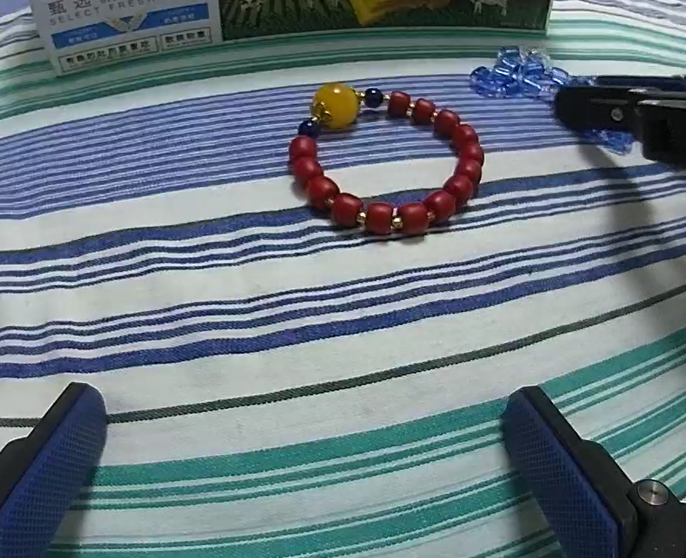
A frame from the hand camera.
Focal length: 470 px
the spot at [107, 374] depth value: 11.1cm.
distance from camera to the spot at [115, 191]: 14.5cm.
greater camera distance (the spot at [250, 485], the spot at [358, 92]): The spot at [358, 92].
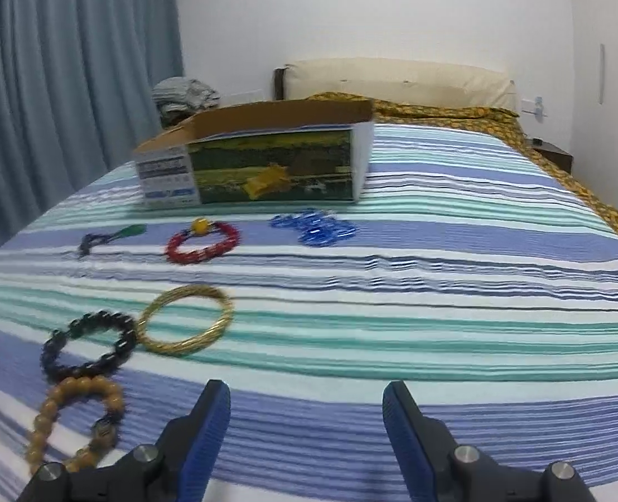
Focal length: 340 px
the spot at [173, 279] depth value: 26.2cm.
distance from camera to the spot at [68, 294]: 25.6cm.
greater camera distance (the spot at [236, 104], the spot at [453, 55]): The spot at [236, 104].
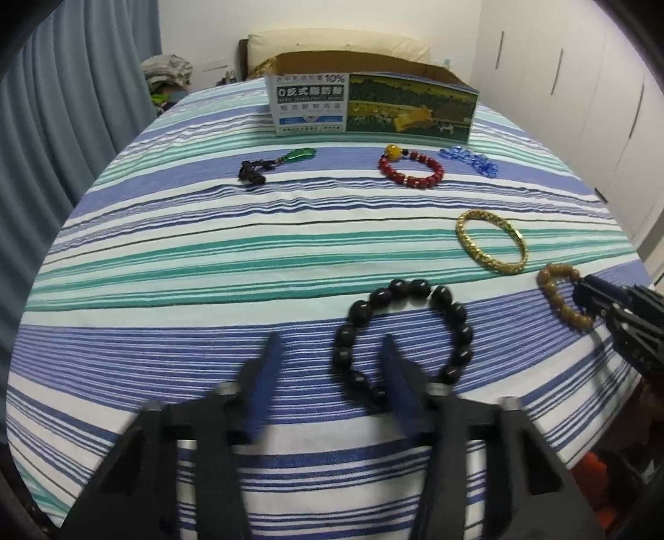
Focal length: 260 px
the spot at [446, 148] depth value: 26.5cm.
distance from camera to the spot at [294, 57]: 32.1cm.
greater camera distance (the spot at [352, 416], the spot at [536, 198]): The spot at [536, 198].
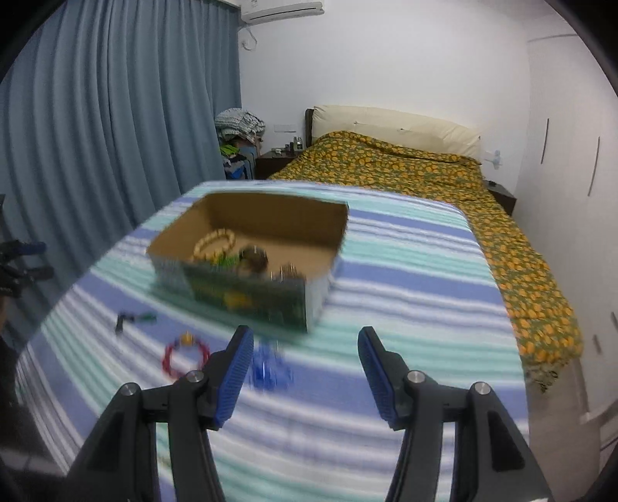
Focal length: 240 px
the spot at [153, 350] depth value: 27.2cm.
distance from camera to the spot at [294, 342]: 28.7cm.
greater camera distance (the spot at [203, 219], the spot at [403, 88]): The spot at [403, 88].
